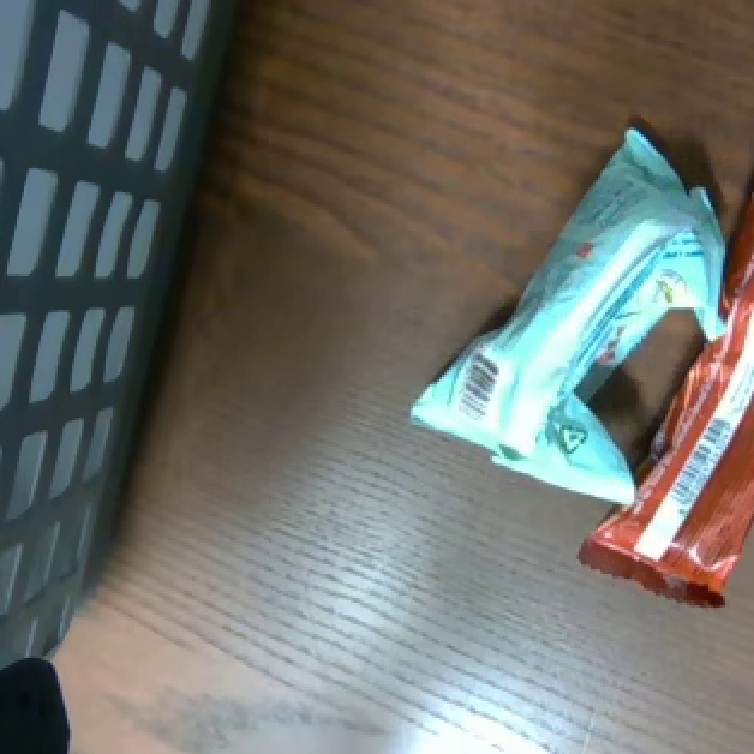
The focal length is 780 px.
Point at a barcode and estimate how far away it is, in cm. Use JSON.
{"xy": [483, 370], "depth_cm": 25.9}
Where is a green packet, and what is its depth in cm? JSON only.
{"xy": [632, 262], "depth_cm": 23.9}
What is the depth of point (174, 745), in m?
0.34
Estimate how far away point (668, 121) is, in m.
0.28
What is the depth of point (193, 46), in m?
0.25
